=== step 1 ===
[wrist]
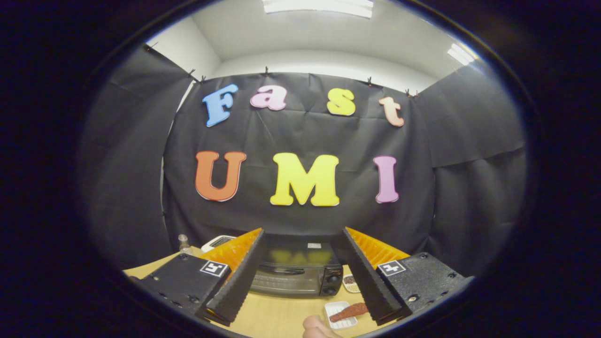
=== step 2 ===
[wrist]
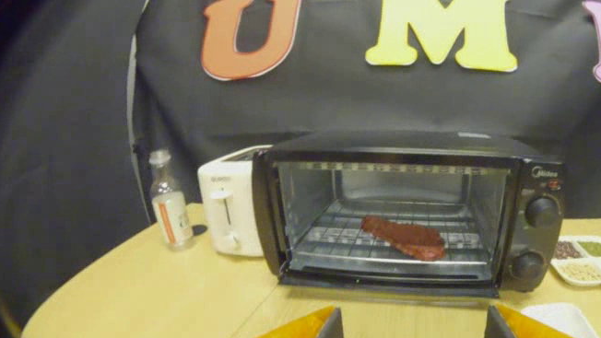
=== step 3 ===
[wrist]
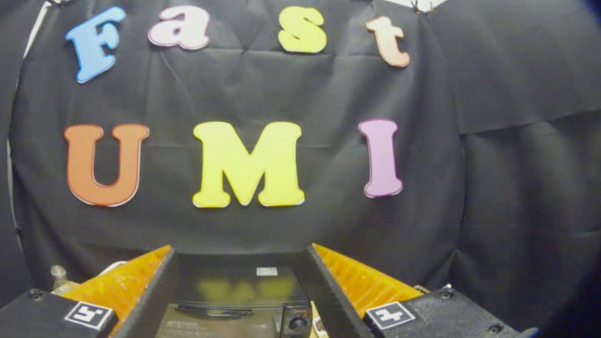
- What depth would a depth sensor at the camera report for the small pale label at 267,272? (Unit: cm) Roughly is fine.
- 59 centimeters.
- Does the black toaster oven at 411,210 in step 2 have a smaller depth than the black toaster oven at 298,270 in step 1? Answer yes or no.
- No.
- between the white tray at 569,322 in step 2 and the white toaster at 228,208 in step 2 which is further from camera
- The white toaster.
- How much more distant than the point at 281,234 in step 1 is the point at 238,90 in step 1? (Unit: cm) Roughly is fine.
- 15 centimeters.
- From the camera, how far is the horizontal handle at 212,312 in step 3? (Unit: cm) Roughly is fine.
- 38 centimeters.
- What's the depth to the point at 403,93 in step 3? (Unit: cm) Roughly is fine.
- 94 centimeters.
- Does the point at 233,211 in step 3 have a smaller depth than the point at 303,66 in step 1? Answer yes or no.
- Yes.
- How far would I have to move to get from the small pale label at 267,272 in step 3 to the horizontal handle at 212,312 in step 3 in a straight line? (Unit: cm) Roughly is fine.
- 22 centimeters.
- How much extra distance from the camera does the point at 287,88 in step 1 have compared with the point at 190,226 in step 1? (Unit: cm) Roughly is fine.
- 24 centimeters.
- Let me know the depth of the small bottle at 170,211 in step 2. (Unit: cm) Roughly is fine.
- 50 centimeters.
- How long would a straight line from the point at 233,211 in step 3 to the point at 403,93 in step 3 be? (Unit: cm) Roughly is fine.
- 81 centimeters.
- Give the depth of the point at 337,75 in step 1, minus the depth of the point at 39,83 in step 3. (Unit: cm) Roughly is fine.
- 48 centimeters.
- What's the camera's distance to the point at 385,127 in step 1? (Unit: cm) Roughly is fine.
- 85 centimeters.
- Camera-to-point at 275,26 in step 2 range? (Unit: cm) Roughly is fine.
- 67 centimeters.
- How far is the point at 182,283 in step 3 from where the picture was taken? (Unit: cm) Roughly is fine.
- 47 centimeters.
